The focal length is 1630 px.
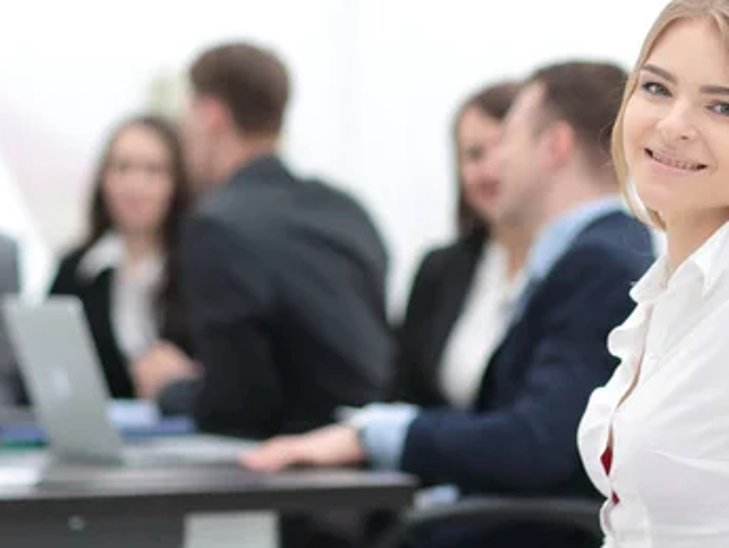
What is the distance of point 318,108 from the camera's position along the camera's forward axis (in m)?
6.56

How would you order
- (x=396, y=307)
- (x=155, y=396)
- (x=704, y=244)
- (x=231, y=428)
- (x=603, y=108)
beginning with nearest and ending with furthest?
(x=704, y=244) < (x=603, y=108) < (x=231, y=428) < (x=155, y=396) < (x=396, y=307)

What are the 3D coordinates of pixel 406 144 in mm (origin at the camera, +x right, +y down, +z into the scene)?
(168, -512, 6489)

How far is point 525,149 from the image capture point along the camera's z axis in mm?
2674

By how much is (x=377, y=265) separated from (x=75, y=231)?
3.45 m

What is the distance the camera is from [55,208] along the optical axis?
6.62 metres

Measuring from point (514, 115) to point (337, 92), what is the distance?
3864mm

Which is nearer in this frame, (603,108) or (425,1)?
(603,108)

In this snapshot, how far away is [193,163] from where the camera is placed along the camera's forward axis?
4618 mm

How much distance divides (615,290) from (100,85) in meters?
4.31

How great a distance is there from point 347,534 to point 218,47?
1.20 meters

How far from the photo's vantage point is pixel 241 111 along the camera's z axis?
349 centimetres

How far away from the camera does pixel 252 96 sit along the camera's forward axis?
137 inches

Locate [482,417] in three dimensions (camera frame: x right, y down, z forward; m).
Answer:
(0.18, 0.22, 2.51)

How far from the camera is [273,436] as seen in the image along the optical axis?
10.4ft

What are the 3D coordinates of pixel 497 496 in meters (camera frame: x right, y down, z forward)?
(0.21, 0.35, 2.58)

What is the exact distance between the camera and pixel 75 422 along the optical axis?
273 cm

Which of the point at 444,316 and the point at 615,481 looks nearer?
the point at 615,481

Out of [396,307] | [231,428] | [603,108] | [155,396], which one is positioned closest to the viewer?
[603,108]

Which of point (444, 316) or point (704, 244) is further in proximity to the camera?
point (444, 316)

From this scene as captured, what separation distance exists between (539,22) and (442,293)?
262 centimetres

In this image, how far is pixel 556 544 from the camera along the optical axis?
2.58m

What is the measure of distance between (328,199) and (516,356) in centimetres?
93
